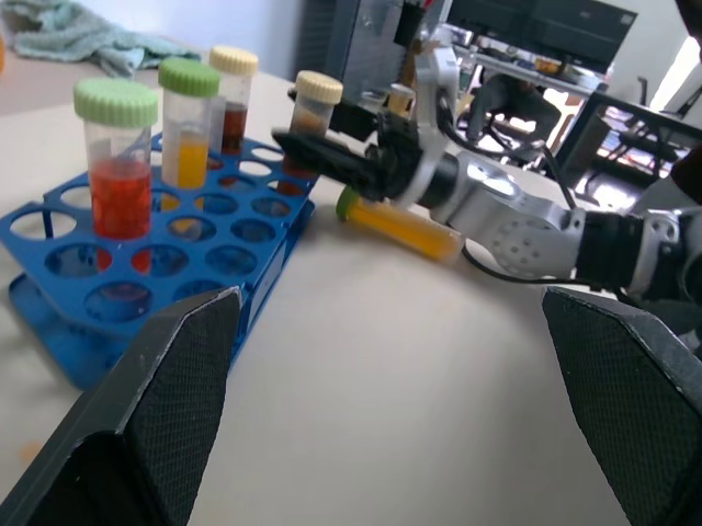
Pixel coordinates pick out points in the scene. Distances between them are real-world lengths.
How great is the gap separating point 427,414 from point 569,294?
0.547ft

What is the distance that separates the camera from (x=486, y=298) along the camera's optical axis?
354mm

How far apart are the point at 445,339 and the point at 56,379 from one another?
0.225 m

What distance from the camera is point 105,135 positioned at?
0.636ft

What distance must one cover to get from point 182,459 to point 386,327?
22.9 cm

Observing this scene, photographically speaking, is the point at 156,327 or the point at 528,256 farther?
the point at 528,256

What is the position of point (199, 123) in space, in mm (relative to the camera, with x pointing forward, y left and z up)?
(265, 93, 88)

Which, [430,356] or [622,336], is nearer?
[622,336]

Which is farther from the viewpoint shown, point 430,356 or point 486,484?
point 430,356

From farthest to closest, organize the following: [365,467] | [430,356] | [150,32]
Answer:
1. [150,32]
2. [430,356]
3. [365,467]

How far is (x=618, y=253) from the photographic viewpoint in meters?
0.318

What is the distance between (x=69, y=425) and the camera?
0.187ft

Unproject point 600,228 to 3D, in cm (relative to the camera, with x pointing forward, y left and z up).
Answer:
(32.1, -18.6, 2.8)

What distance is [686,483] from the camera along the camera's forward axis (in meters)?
0.063

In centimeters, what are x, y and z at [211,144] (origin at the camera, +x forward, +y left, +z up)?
(33.9, 10.9, 9.6)

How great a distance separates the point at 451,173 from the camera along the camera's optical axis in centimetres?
33.5

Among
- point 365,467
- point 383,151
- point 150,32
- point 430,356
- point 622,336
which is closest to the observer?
point 622,336

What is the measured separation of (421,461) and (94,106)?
0.223m

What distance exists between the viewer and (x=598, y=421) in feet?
0.260

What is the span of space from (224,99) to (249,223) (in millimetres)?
109

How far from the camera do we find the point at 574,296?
89 millimetres

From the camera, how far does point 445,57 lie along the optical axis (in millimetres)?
306

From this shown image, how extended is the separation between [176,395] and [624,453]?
0.245 ft
